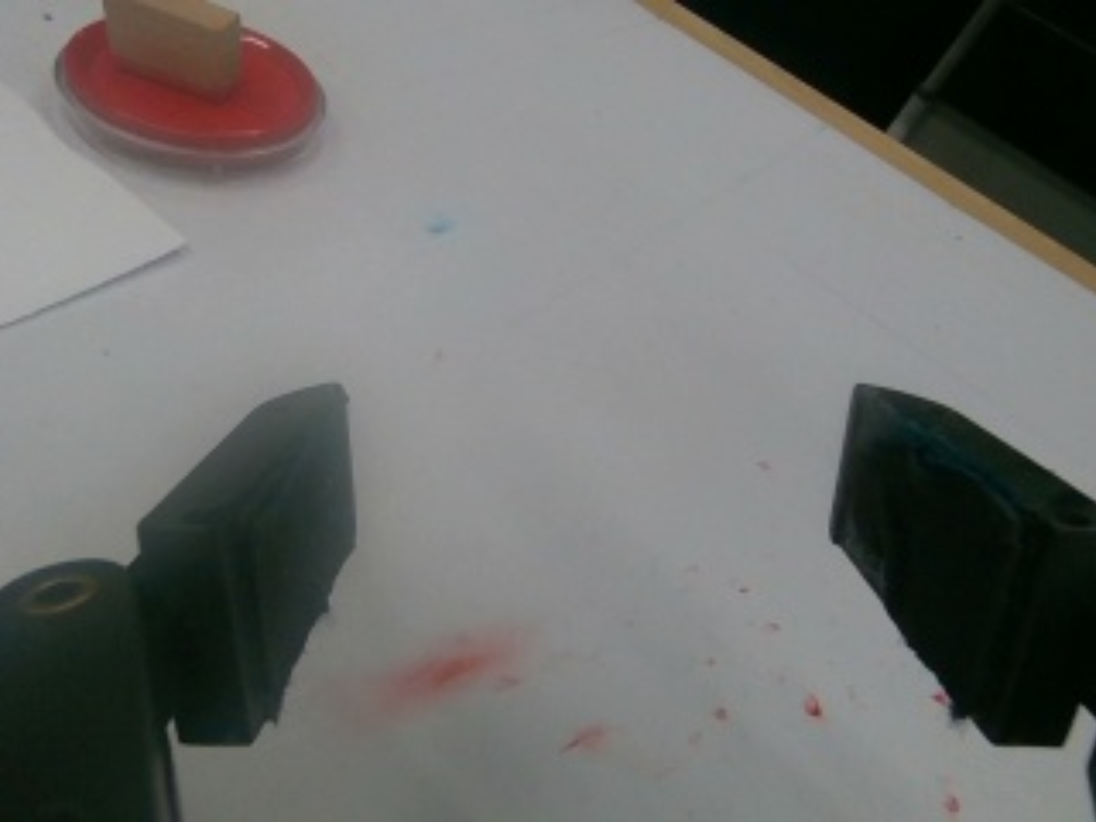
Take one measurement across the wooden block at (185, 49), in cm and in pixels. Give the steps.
True span ≈ 3.7 cm
Endpoints: (111, 44), (238, 53)
Span in pixels = √((238 - 111)² + (53 - 44)²) = 127 px
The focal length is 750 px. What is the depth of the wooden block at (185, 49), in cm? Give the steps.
Depth = focal length · true span / span in pixels = 750 · 3.7 / 127 = 21.9 cm
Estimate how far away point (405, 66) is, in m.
0.313
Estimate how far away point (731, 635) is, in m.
0.181
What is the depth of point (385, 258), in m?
0.232
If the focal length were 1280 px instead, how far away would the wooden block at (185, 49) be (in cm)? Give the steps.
Depth = focal length · true span / span in pixels = 1280 · 3.7 / 127 = 37.3 cm
